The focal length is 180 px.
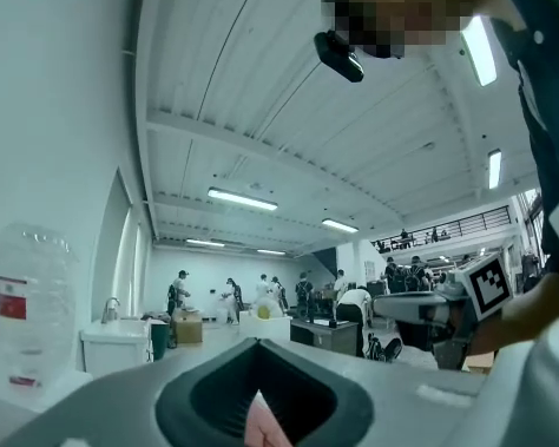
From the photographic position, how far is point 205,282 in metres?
4.396

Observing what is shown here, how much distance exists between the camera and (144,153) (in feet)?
5.746

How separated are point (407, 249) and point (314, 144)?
480.6 centimetres

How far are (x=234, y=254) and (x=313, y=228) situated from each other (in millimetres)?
2367

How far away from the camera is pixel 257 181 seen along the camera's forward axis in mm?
2922

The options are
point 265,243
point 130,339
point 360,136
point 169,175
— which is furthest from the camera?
point 265,243

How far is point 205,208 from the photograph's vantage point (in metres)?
3.414

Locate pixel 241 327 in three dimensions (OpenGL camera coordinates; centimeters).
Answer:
(-91.6, -257.8, -386.8)

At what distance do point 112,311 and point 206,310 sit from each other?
3.443 metres

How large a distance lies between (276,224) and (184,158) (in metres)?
2.708

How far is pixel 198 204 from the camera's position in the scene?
3.341 meters

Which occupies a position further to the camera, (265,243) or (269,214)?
(265,243)

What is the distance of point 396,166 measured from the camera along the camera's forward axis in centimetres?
255.0

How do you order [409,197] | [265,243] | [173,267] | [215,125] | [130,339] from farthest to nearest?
[265,243] > [173,267] > [409,197] > [215,125] > [130,339]

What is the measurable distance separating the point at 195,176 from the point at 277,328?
3.228 meters

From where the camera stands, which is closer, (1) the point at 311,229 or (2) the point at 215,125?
(2) the point at 215,125

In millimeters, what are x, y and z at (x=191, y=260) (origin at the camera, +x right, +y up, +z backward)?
(-2373, -956, -4361)

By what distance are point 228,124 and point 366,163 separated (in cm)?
195.1

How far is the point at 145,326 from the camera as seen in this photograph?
1243 mm

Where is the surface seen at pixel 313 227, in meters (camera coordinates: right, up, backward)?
(0.921, -0.090, -4.898)

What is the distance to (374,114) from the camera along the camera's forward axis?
1.755 meters

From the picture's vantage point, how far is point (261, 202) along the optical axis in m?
2.865

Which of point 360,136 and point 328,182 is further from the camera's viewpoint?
point 328,182
